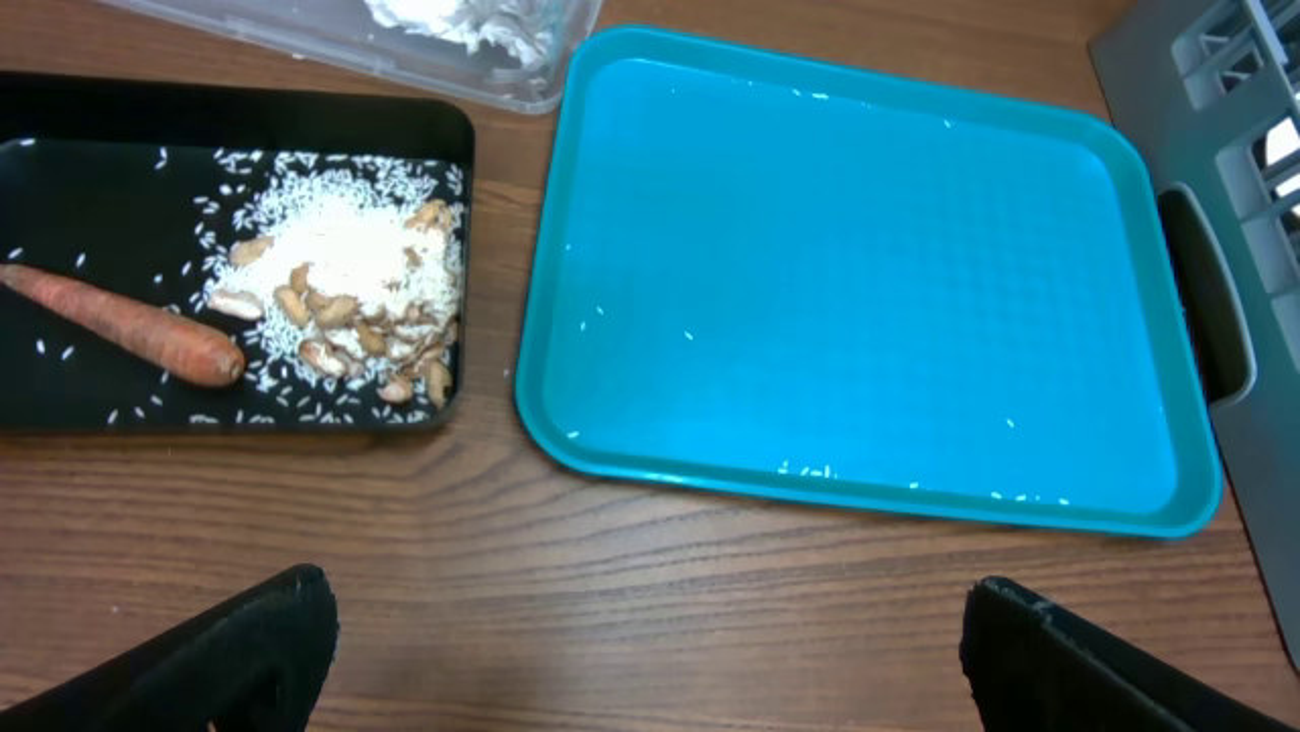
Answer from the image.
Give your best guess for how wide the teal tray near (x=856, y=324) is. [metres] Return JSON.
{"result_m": 0.413}

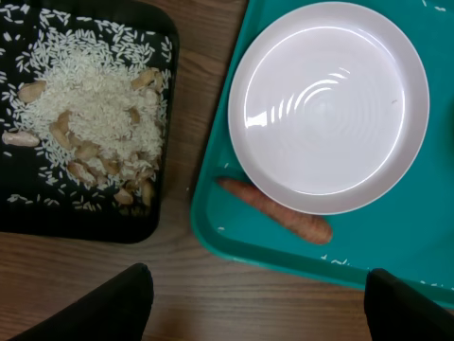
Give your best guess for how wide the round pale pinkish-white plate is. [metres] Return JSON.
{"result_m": 0.186}

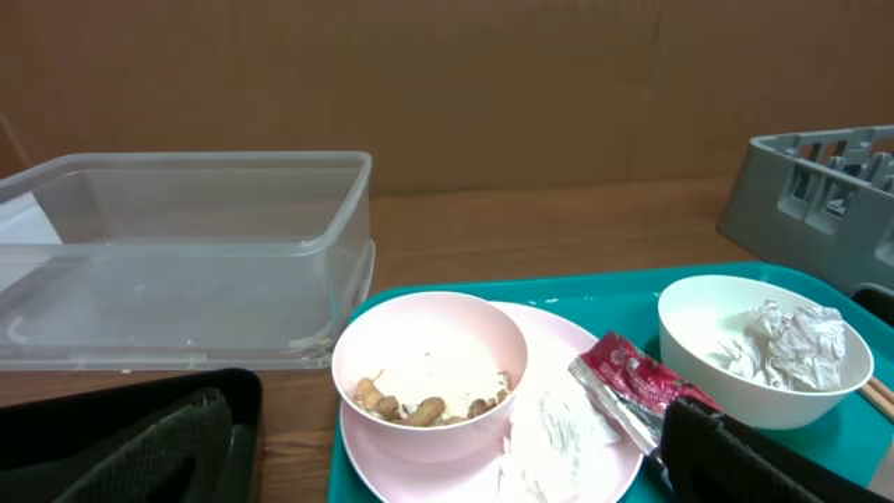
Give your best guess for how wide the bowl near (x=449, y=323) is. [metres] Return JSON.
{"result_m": 0.116}

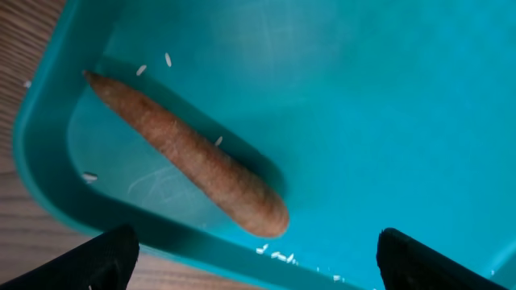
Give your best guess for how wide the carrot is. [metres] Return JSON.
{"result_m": 0.019}

